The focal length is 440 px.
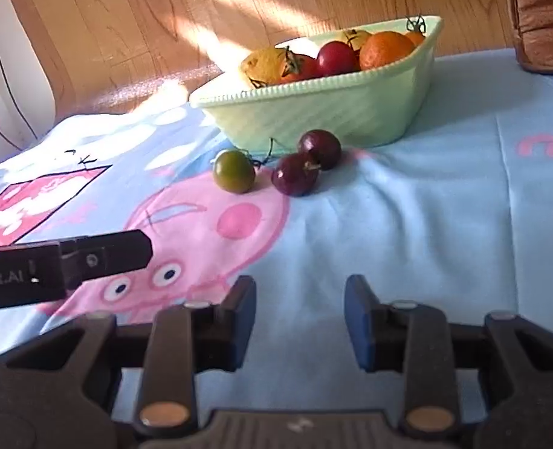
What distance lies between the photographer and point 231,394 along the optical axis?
0.526ft

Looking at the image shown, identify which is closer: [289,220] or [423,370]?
[423,370]

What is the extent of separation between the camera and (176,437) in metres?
0.058

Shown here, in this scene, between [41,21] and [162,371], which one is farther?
[41,21]

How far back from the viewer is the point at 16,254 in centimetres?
13.0

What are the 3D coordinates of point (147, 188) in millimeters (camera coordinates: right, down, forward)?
(-102, -27, 348)

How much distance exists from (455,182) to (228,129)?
0.174 m

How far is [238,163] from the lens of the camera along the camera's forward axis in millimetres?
280

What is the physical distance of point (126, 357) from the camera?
3.50 inches

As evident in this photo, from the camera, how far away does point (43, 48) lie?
0.635 meters

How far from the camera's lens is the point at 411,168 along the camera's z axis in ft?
0.793

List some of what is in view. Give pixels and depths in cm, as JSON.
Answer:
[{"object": "green tomato", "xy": [233, 170], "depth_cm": 28.0}]

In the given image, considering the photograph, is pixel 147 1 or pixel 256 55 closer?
pixel 256 55

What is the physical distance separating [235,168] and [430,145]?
0.121 metres

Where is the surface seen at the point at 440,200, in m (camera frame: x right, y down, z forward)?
(0.080, -0.011, 0.210)

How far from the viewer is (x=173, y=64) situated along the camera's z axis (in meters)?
0.577

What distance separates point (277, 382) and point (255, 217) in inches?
4.71

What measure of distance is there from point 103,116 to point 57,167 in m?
0.129
